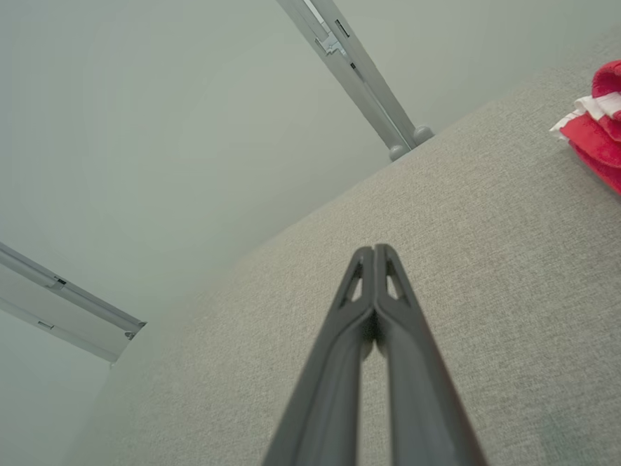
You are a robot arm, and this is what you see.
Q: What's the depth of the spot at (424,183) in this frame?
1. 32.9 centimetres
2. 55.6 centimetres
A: 1. 32.9 centimetres
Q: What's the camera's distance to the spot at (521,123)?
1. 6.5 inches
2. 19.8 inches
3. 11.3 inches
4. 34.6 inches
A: 3. 11.3 inches
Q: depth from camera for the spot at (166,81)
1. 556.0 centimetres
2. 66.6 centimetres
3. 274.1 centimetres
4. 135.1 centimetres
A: 2. 66.6 centimetres
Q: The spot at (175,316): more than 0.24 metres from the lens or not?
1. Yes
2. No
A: 1. Yes
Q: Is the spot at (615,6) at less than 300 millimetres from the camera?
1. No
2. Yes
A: 1. No
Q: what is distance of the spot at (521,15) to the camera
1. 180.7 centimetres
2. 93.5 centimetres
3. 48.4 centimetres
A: 3. 48.4 centimetres
